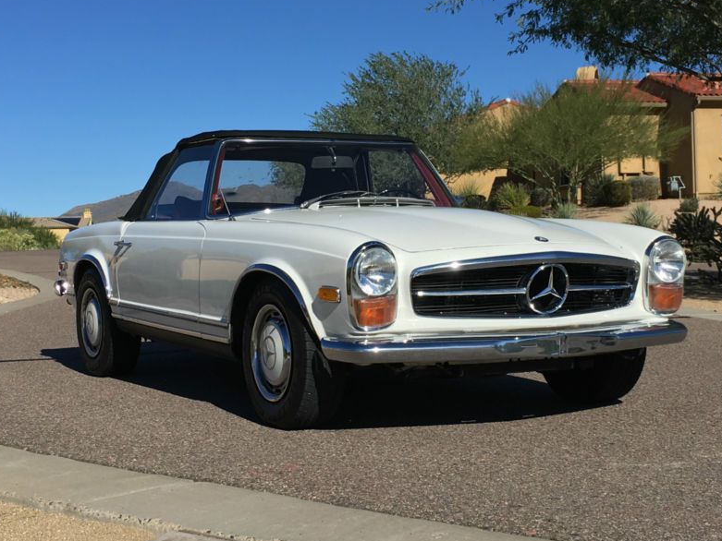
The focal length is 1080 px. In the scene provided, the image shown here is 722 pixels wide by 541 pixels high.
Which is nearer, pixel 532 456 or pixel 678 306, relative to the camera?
pixel 532 456

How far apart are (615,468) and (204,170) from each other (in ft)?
10.9

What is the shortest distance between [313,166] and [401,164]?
2.17 ft

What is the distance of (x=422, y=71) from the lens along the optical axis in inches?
1704

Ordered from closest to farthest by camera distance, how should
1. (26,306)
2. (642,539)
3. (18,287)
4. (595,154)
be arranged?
(642,539) → (26,306) → (18,287) → (595,154)

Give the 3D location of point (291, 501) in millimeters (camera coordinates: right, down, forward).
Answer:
(-265, 886, 4140)

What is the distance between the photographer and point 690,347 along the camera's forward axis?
908 cm

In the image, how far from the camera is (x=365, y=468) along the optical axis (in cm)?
477

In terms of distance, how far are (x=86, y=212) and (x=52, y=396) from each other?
5608 centimetres

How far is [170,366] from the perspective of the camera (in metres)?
8.36

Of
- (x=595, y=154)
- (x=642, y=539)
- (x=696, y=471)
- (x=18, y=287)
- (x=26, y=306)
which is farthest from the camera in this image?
(x=595, y=154)

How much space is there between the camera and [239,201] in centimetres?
663

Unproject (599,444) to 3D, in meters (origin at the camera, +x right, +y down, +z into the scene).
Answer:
(1.16, 0.84, 5.24)

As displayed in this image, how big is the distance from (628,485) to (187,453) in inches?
80.4

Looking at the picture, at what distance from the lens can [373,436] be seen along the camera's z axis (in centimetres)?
549

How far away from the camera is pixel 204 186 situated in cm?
675

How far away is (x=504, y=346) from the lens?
5181 mm

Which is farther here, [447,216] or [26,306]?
[26,306]

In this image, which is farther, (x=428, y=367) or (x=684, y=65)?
(x=684, y=65)

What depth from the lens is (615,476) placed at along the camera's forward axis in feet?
15.0

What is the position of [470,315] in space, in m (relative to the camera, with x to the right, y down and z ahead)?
(0.54, 0.22, 5.32)

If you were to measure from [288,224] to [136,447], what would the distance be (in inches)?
55.7

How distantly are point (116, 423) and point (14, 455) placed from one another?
0.91 m
